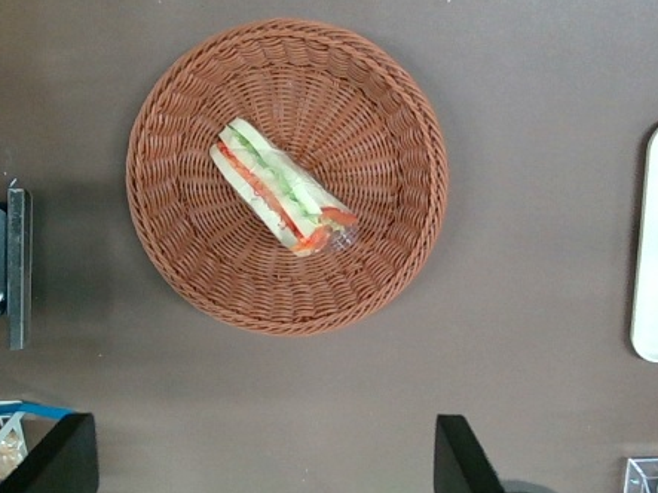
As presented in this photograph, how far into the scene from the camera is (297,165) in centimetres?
50.4

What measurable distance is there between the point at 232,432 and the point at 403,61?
45.0 centimetres

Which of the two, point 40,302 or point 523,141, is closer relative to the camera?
point 523,141

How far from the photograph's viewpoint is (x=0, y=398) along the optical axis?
2.143 ft

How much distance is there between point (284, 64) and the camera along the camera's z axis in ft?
1.740

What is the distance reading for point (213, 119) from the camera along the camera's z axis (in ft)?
1.787

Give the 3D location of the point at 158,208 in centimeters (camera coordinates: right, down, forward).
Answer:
(-16.3, -3.6, 54.6)

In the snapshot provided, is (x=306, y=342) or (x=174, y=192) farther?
(x=306, y=342)

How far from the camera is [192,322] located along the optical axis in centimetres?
62.5

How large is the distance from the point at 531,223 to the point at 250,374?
13.49 inches

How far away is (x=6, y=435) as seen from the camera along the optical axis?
2.070ft

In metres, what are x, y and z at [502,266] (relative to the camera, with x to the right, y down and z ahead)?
(0.181, 0.021, 0.608)

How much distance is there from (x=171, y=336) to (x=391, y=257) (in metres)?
0.258

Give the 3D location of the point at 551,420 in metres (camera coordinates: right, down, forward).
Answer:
(0.255, 0.200, 0.666)

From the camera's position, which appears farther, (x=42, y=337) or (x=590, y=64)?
(x=42, y=337)

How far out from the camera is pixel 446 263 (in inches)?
23.87

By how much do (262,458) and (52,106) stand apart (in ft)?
1.477

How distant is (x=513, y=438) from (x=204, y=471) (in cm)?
36.5

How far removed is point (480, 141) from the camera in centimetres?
56.7

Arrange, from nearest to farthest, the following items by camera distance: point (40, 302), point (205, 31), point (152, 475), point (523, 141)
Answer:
point (205, 31), point (523, 141), point (40, 302), point (152, 475)

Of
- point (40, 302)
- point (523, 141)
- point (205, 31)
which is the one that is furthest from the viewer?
point (40, 302)

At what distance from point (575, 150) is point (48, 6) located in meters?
0.523

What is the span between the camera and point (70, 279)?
60.8 centimetres
